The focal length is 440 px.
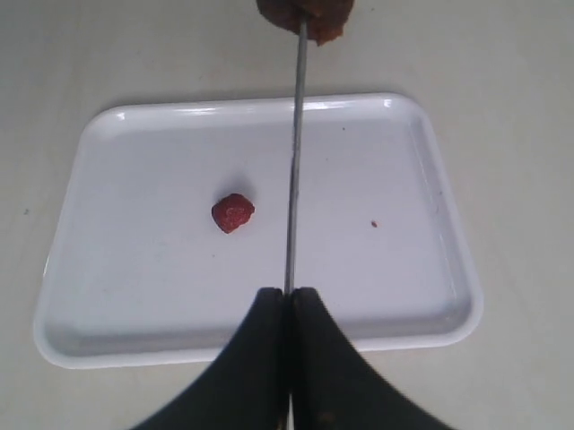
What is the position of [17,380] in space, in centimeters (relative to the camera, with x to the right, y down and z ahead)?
(-15.1, 10.3, 25.1)

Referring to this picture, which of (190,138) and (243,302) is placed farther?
(190,138)

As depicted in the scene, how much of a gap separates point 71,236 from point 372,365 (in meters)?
0.207

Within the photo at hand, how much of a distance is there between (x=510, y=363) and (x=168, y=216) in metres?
0.229

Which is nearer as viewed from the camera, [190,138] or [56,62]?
[190,138]

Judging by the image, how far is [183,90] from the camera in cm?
37.5

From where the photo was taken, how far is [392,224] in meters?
0.299

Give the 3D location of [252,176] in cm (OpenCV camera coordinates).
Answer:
(-2.4, -1.5, 32.1)

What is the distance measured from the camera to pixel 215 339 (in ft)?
0.844

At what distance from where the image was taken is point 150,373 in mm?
251

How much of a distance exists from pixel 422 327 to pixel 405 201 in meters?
0.089

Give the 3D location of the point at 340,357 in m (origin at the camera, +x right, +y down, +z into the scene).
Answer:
(0.010, 0.030, 0.082)

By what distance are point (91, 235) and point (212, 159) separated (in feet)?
0.320

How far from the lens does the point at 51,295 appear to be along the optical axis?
27.1 cm

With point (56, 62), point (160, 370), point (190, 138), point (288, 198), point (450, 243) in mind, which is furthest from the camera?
point (56, 62)

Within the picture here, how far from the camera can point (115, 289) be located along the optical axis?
0.276 metres

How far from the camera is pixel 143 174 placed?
1.062ft

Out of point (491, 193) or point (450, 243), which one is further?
point (491, 193)

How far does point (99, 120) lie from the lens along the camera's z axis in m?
0.343

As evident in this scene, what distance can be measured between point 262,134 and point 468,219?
161 millimetres

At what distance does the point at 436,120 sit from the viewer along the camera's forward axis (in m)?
0.354

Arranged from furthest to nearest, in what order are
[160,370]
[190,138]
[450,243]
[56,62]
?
1. [56,62]
2. [190,138]
3. [450,243]
4. [160,370]

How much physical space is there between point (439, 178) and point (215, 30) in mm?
251
